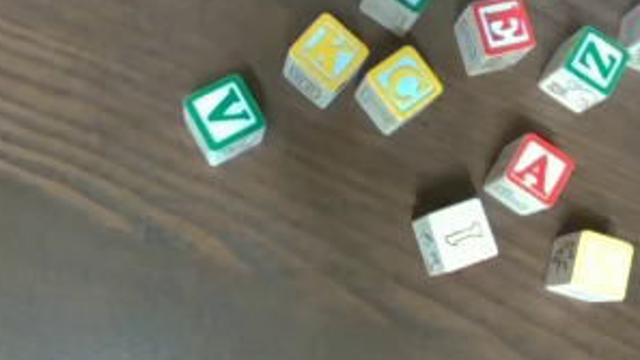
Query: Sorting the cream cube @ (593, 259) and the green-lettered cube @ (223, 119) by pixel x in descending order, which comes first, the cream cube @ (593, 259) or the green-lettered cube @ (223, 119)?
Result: the cream cube
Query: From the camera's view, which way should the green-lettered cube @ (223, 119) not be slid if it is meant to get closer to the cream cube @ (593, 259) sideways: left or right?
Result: left
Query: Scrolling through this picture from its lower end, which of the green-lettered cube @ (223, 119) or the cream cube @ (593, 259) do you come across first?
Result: the cream cube
